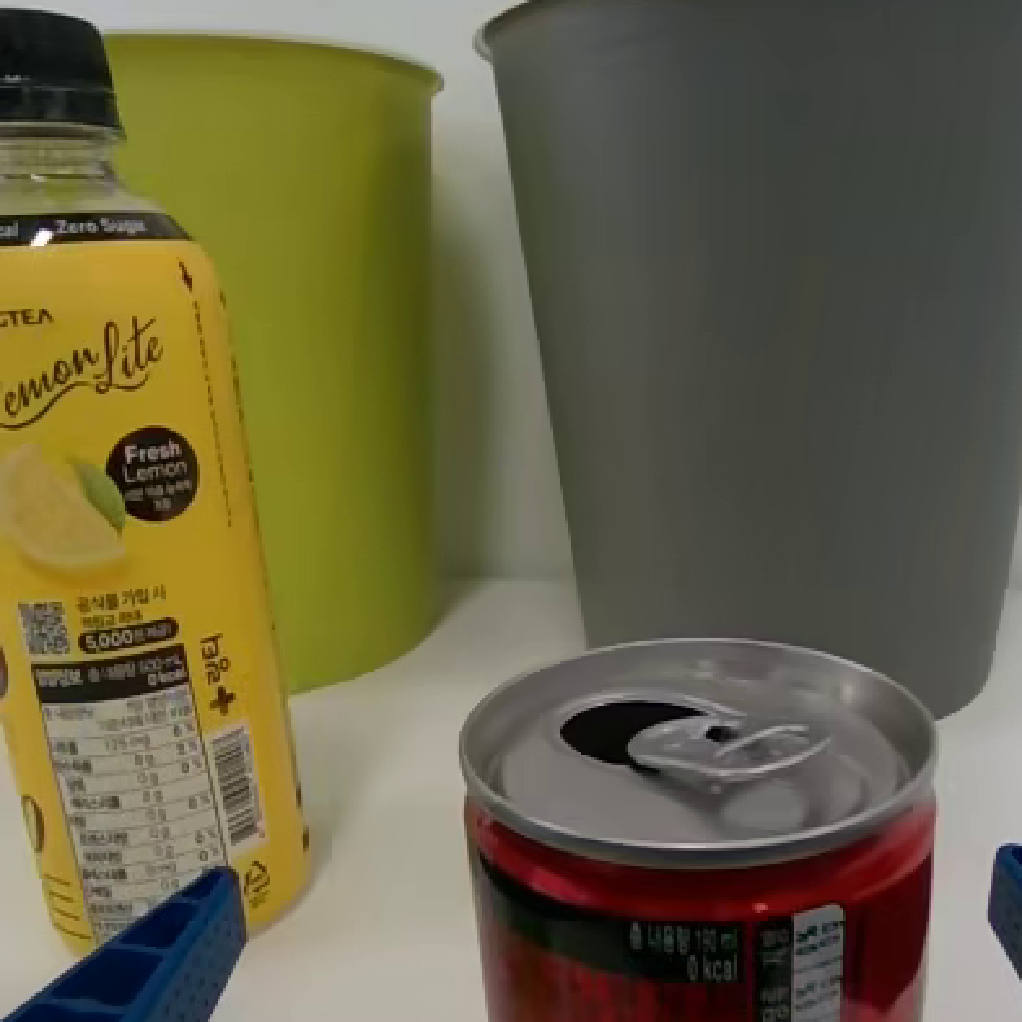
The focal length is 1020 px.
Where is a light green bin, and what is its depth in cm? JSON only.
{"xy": [299, 330], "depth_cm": 35.2}
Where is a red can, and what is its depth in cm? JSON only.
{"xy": [699, 1007], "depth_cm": 9.4}
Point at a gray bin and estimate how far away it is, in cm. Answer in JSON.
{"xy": [789, 304], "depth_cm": 28.6}
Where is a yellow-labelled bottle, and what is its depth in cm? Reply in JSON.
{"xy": [130, 538], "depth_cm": 21.2}
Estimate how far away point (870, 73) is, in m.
0.259
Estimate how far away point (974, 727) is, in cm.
34.5
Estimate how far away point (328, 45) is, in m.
0.329
